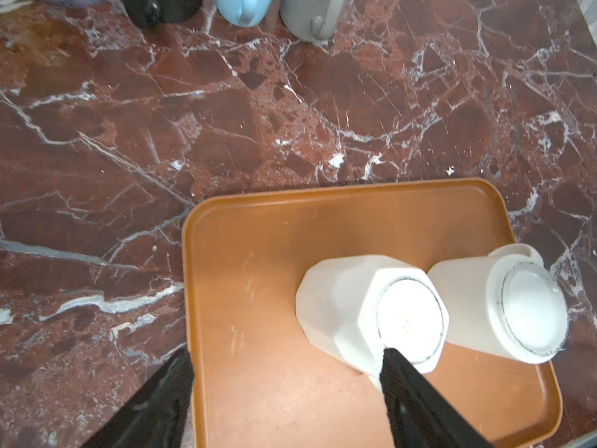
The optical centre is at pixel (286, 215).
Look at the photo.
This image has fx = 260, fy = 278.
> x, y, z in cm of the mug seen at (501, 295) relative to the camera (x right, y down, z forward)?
(17.4, 5.9, 20.8)
